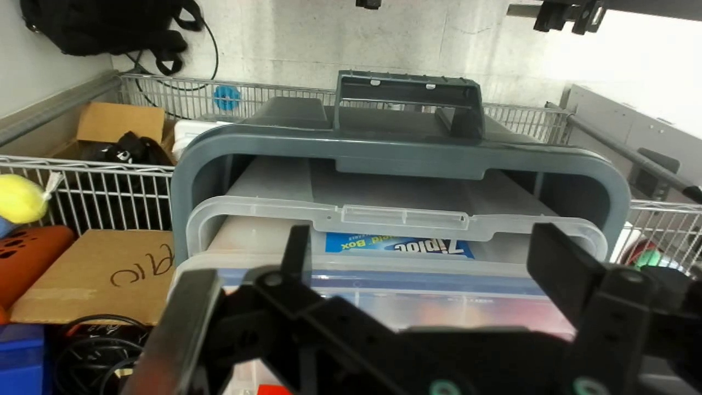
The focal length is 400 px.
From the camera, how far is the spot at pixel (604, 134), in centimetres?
107.5 centimetres
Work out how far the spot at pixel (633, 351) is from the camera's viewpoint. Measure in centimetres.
8.1 centimetres
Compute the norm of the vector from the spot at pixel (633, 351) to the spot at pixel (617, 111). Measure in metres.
1.187 metres
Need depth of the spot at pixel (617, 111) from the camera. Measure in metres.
1.049 metres
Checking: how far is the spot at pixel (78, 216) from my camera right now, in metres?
0.712 metres
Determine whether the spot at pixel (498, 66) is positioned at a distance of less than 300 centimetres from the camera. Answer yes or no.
yes
